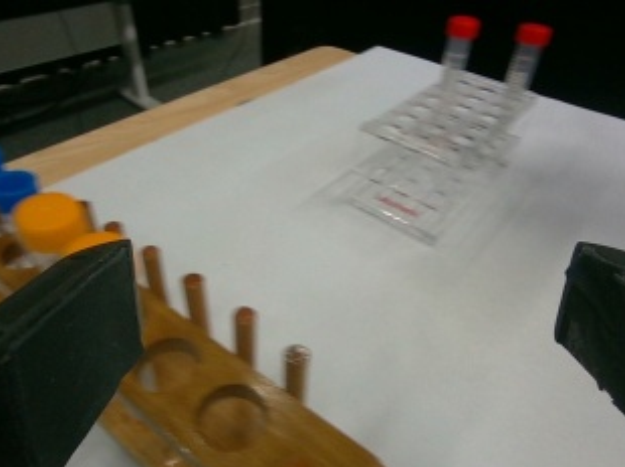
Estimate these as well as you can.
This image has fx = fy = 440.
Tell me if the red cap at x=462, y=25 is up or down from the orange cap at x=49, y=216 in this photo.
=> Up
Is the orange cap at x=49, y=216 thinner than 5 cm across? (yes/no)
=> Yes
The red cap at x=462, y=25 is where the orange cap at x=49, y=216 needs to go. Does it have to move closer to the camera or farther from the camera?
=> Farther
